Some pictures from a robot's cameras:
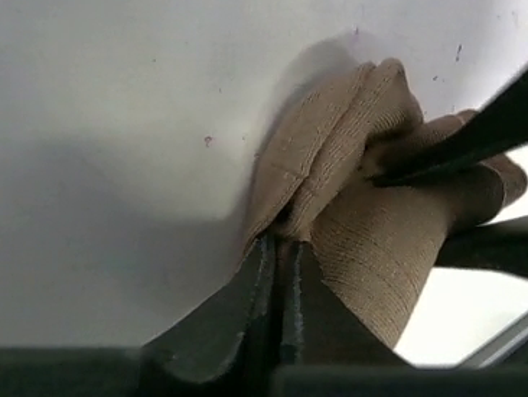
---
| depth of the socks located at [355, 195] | 15.4 cm |
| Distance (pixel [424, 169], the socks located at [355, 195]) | 2.0 cm |
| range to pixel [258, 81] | 14.6 cm |
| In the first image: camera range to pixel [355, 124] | 14.3 cm |
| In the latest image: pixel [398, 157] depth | 15.8 cm |
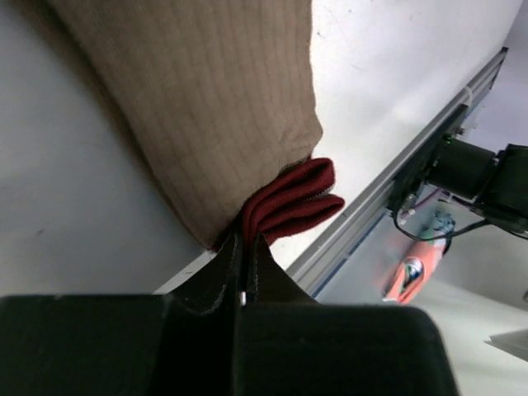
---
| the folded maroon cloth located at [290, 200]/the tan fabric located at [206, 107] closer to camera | The tan fabric |
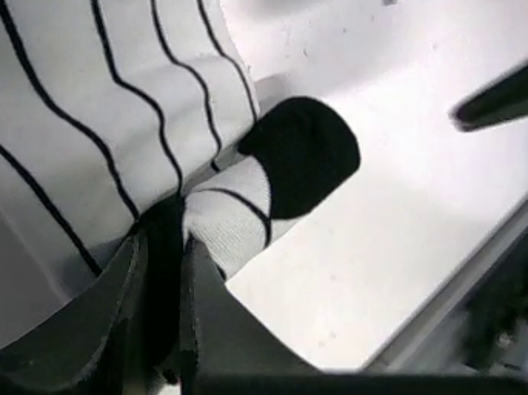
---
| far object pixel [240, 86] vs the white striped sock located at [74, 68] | Pixel [240, 86] |
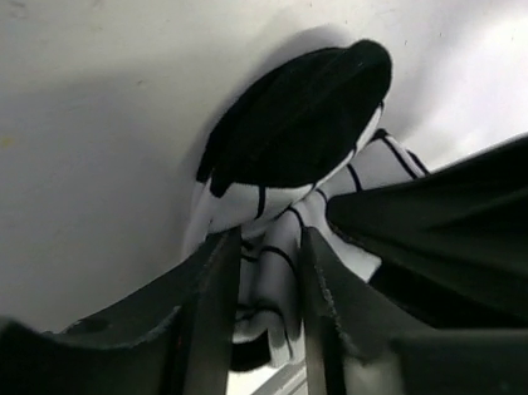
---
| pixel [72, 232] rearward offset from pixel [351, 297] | 2.3 cm |
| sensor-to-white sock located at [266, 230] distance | 14.5 cm |
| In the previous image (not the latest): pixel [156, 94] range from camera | 14.5 cm |
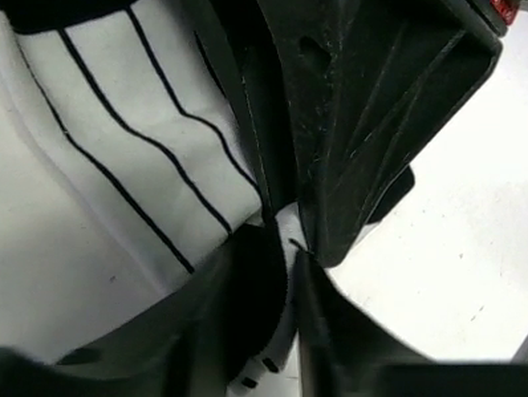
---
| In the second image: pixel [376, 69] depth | 19.7 cm |
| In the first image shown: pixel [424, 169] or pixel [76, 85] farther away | Pixel [424, 169] |
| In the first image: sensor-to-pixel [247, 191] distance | 15.8 cm |
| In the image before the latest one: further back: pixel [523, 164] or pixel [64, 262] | Pixel [523, 164] |
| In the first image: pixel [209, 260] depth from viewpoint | 15.8 cm |
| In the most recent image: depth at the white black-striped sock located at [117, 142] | 14.0 cm |
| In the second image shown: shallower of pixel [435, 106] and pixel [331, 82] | Pixel [331, 82] |
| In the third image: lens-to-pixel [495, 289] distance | 40.1 cm |
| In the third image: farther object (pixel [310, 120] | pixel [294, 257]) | Pixel [294, 257] |
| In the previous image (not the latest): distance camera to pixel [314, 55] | 13.4 cm |
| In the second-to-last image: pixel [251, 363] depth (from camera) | 14.4 cm |
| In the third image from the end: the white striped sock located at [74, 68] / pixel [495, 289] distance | 34.2 cm |
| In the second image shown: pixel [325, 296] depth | 33.7 cm |
